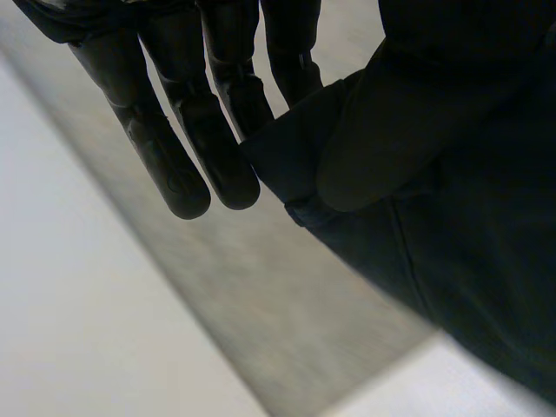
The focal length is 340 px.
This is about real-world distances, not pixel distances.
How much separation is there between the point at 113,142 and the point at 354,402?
1.914 feet

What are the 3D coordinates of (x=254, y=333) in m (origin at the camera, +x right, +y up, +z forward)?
(-0.040, -0.205, 0.574)

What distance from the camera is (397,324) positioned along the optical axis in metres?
0.56

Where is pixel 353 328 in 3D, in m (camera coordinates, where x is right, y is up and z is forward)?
(0.123, -0.195, 0.564)

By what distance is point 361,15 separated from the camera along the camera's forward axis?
21.11 inches

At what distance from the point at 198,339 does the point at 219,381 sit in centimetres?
8.2

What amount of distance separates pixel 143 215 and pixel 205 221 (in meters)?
0.11

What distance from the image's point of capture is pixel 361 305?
0.56 m

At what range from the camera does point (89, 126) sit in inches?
22.70

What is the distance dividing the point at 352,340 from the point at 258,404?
0.19 metres

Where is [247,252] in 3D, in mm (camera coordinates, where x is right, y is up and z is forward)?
(-53, -68, 568)

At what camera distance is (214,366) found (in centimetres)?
58.0

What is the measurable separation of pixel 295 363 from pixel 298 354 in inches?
0.68

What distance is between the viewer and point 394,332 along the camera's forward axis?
560mm

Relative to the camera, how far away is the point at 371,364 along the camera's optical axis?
56.5 cm

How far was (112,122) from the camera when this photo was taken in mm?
575

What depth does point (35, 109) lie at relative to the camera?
1.892ft

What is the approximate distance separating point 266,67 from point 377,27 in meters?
0.19
